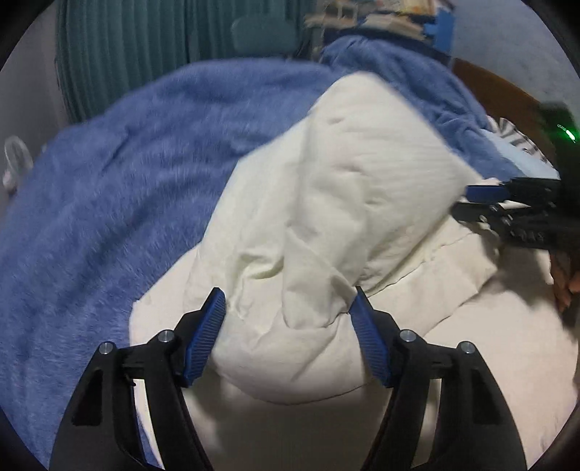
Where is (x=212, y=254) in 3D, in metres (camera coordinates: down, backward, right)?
(0.010, -0.127, -0.045)

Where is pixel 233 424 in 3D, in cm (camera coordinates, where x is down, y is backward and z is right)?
(10.4, -8.8, -3.0)

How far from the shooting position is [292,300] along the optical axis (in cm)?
9.9

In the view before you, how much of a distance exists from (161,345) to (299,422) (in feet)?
0.28

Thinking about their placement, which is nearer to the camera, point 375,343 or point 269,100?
point 375,343

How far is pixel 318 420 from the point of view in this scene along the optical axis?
3.61 inches

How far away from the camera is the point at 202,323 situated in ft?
0.27

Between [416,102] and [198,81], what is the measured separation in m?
0.53

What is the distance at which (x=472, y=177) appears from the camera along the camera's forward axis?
6.87 inches

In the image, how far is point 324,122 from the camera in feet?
0.41

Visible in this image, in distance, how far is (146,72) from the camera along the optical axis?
1.13 metres

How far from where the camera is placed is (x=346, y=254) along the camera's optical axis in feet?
0.35

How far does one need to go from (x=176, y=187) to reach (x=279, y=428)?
0.24 m

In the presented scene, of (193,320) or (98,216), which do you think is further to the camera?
(98,216)

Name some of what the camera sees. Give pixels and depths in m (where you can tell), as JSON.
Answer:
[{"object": "blue blanket", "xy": [108, 181], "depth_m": 0.206}, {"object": "large cream-white garment", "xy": [326, 203], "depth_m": 0.109}, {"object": "wooden headboard", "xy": [500, 90]}]

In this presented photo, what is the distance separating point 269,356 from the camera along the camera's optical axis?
3.45 inches

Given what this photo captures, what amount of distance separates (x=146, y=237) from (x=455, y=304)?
0.28m
